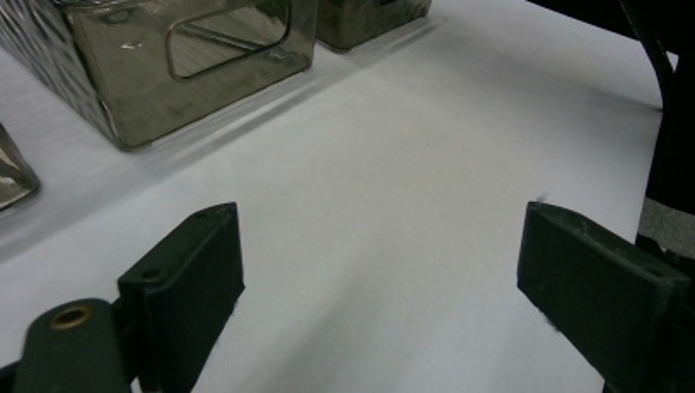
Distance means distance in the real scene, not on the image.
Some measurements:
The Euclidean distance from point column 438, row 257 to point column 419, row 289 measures 2 centimetres.
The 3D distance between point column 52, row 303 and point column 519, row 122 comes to 30 centimetres.
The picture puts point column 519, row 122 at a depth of 28 centimetres.
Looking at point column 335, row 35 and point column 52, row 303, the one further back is point column 335, row 35.
